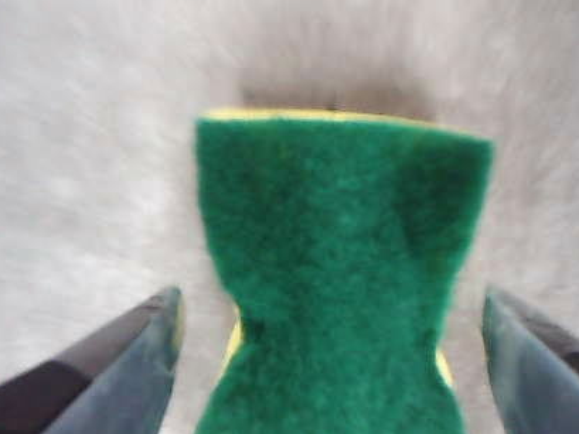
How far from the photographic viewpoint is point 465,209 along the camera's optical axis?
142mm

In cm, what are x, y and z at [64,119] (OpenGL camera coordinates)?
(-6.1, 2.7, -17.8)

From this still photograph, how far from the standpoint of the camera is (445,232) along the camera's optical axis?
143 millimetres

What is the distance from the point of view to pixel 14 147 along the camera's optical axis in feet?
0.590

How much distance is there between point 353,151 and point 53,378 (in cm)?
7.3

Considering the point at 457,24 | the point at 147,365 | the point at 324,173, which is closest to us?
the point at 147,365

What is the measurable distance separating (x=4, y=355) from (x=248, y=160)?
97mm

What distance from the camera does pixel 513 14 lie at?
0.165m

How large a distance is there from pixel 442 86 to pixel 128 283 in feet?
0.332

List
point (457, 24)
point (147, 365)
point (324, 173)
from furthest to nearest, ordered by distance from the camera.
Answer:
1. point (457, 24)
2. point (324, 173)
3. point (147, 365)

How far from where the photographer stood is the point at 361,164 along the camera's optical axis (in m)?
0.136

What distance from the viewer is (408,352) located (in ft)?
0.474

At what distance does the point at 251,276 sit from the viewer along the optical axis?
0.487ft

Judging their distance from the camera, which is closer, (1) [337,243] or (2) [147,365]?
(2) [147,365]

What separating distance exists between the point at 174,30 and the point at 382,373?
0.344ft

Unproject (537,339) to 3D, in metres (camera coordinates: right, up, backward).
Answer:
(0.041, -0.020, -0.105)

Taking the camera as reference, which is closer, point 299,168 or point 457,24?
point 299,168

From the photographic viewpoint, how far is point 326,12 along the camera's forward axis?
0.169m

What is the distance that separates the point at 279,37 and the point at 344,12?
0.019m

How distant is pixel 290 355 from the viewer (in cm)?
15.0

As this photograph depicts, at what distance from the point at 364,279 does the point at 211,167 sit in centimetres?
4.2

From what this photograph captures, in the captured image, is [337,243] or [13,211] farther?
[13,211]

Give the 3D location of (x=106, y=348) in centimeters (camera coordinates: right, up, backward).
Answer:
(-2.8, -2.0, -10.4)
